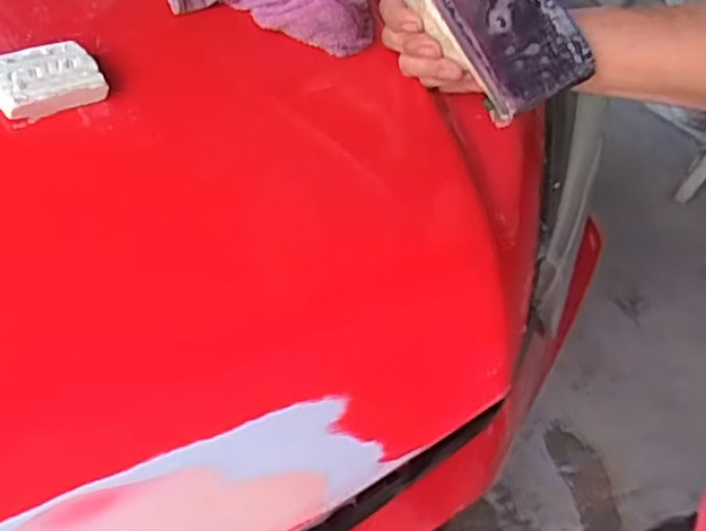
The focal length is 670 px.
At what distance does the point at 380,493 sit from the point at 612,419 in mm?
1306

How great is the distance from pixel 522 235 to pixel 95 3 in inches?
16.82

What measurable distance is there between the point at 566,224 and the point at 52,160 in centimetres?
46.1

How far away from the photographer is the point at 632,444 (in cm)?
161.8

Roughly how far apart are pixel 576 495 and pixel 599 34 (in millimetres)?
1196

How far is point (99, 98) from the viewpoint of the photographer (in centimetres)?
41.2

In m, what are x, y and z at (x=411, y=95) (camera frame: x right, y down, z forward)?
(0.046, -0.147, 0.588)

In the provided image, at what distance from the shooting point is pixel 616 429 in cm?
163.1

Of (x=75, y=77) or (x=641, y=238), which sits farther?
(x=641, y=238)

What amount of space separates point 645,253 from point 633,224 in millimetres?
107

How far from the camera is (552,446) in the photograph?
156.5 centimetres

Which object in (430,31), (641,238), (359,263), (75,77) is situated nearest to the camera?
(75,77)

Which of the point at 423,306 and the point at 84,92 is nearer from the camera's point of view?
the point at 84,92

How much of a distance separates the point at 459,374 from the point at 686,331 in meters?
1.433

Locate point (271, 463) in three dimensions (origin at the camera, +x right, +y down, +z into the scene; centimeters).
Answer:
(-5.0, 11.3, 39.5)

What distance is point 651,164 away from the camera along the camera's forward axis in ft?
7.633

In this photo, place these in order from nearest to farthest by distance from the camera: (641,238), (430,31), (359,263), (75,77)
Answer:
(75,77) < (430,31) < (359,263) < (641,238)

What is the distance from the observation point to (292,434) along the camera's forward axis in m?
0.403

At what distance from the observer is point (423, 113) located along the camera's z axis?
594 mm

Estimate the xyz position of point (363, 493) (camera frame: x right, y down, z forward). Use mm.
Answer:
(1, 139, 441)

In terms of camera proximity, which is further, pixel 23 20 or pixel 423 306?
pixel 423 306

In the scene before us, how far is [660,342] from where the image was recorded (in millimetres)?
1846

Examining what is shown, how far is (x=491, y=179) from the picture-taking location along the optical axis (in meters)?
0.640
